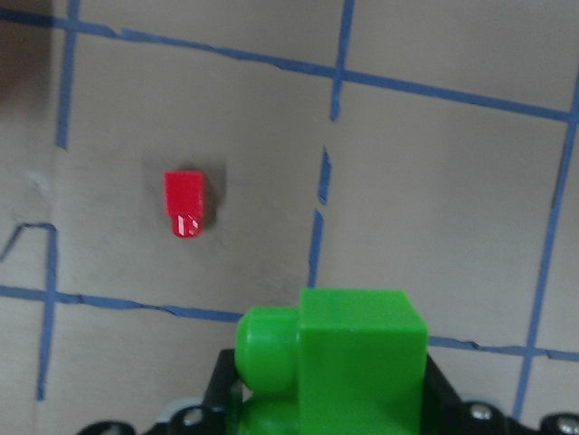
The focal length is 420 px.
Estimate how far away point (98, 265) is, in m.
0.386
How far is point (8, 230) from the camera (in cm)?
37.5
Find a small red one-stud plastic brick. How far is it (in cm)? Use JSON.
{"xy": [184, 186], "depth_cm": 35.4}
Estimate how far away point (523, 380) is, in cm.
44.0
